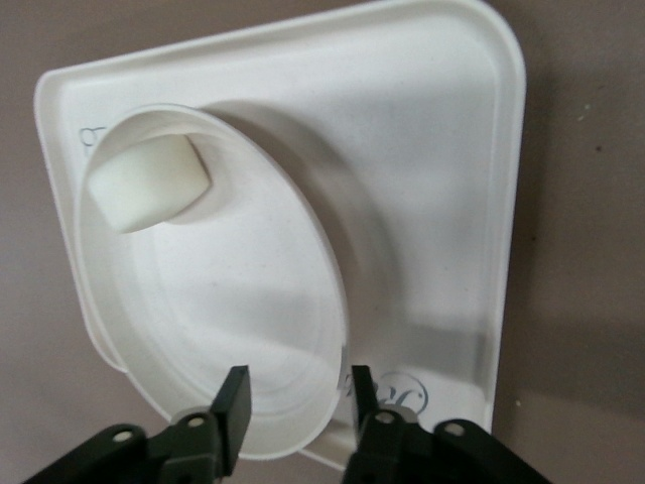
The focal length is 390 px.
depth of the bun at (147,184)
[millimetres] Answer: 199 millimetres
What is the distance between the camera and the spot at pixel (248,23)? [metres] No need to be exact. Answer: 0.18 metres
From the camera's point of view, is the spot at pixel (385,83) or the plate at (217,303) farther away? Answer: the plate at (217,303)
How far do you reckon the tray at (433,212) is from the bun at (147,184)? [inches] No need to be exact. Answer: 6 inches
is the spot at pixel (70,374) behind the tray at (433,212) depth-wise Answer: yes
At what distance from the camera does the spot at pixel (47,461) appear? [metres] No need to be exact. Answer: 0.52 metres
